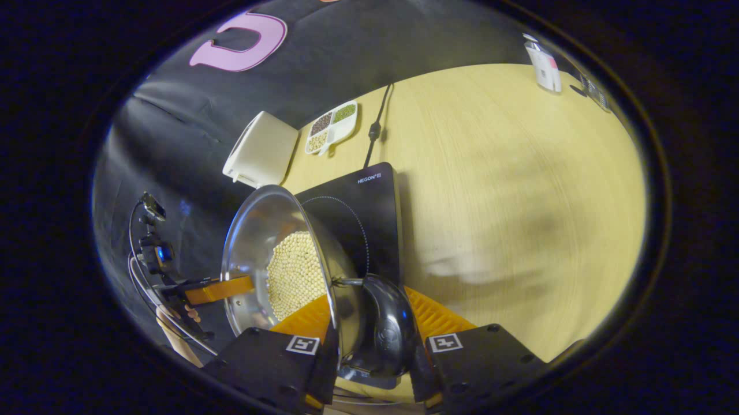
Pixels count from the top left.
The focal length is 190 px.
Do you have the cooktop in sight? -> yes
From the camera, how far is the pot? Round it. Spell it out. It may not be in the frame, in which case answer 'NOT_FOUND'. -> twenty-six centimetres
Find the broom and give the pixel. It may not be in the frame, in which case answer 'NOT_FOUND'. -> NOT_FOUND
